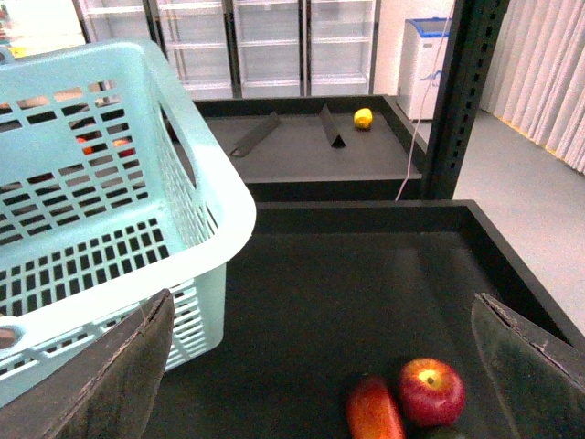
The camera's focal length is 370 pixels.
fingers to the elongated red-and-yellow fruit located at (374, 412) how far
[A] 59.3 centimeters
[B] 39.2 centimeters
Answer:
B
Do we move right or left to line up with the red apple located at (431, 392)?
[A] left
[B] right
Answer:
B
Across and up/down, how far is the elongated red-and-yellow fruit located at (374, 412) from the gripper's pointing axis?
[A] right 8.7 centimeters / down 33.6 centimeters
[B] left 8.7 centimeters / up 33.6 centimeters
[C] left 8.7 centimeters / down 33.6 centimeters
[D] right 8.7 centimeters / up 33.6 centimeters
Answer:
A
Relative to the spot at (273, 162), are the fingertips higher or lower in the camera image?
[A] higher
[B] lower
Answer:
B
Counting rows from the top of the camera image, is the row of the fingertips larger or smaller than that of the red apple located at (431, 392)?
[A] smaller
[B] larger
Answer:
A
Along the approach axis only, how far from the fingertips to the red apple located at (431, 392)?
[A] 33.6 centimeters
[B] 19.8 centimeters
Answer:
B
